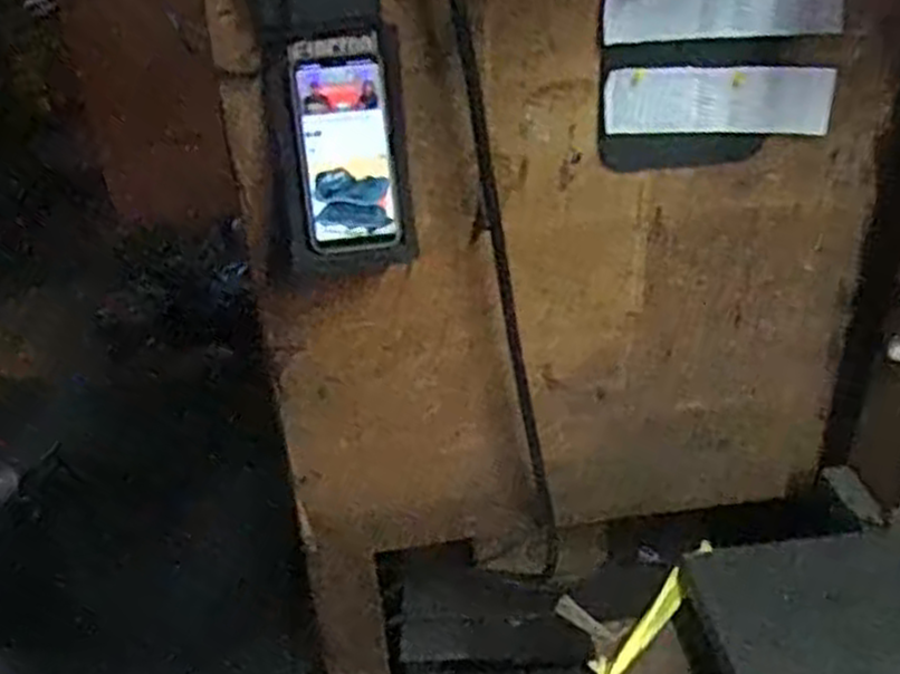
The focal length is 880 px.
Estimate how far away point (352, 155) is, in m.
0.773
